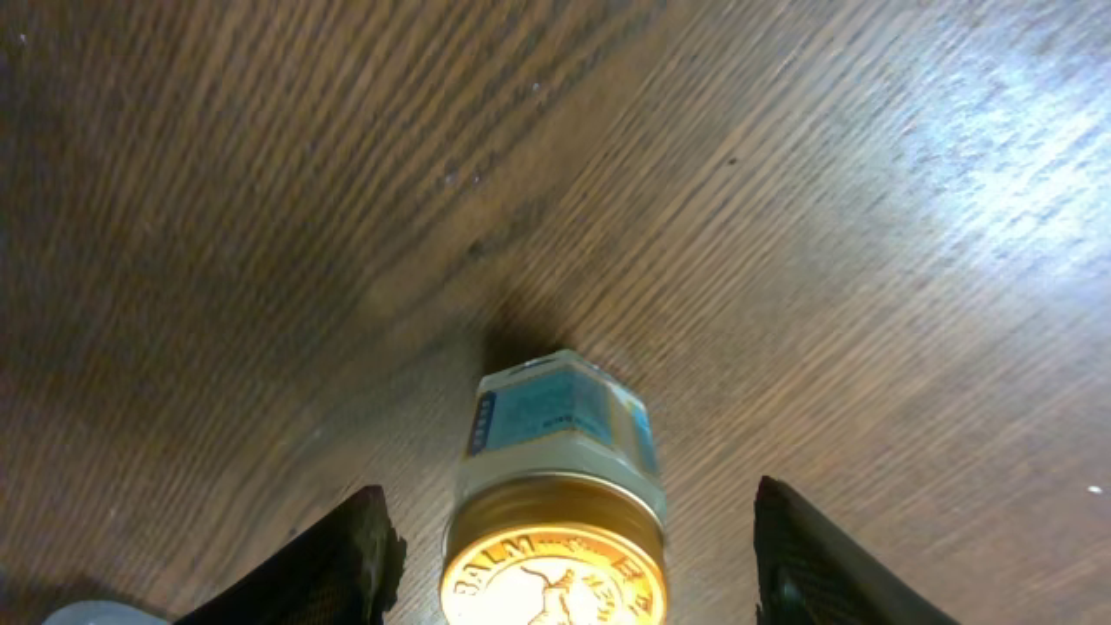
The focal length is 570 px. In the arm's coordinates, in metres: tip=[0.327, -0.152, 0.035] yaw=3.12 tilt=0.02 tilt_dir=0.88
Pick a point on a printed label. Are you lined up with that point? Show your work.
Printed label: pixel (552, 405)
Going straight down, the gripper lands at: (549, 517)
Error right in the picture ~ 0.000 m
Error up in the picture ~ 0.007 m
Picture right, in the arm's axes = (cos(yaw), sin(yaw)) = (cos(3.12), sin(3.12)) = (-1.000, 0.022)
Picture up, in the arm's axes = (-sin(yaw), cos(yaw)) = (-0.022, -1.000)
Move = error right * picture right + error up * picture up = 0.000 * (-1.000, 0.022) + 0.007 * (-0.022, -1.000) = (0.000, -0.007) m
New position = tip + move = (0.327, -0.152) + (0.000, -0.007) = (0.327, -0.159) m
Length of the move = sqrt(0.000**2 + (-0.007)**2) = 0.007 m
Lined up (within 0.02 m)? 0.007 < 0.02, so yes
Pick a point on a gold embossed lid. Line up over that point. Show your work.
Gold embossed lid: pixel (565, 566)
Going straight down, the gripper lands at: (549, 517)
Error right in the picture ~ 0.002 m
Error up in the picture ~ -0.003 m
Picture right, in the arm's axes = (cos(yaw), sin(yaw)) = (cos(3.12), sin(3.12)) = (-1.000, 0.022)
Picture up, in the arm's axes = (-sin(yaw), cos(yaw)) = (-0.022, -1.000)
Move = error right * picture right + error up * picture up = 0.002 * (-1.000, 0.022) + (-0.003) * (-0.022, -1.000) = (-0.002, 0.003) m
New position = tip + move = (0.327, -0.152) + (-0.002, 0.003) = (0.325, -0.149) m
Length of the move = sqrt((-0.002)**2 + 0.003**2) = 0.004 m
Lined up to begin with (within 0.02 m)? 0.004 < 0.02, so yes
